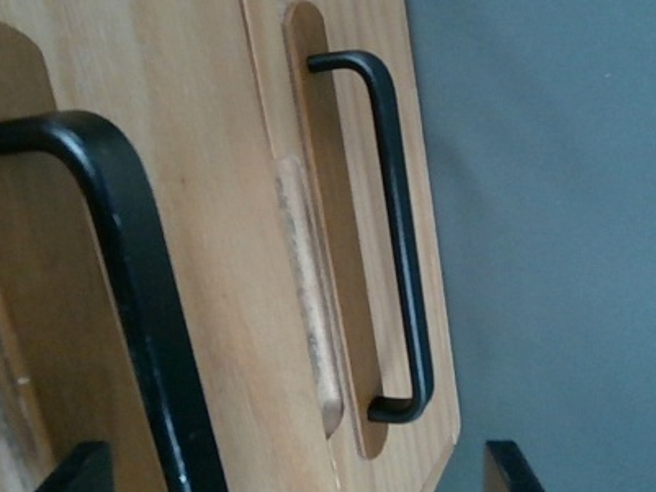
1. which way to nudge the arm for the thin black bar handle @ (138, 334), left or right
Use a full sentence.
The thin black bar handle @ (138, 334) is positioned to the gripper's left.
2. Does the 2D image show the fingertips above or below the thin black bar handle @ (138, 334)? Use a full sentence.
The fingertips appear below the thin black bar handle @ (138, 334) in the 2D image.
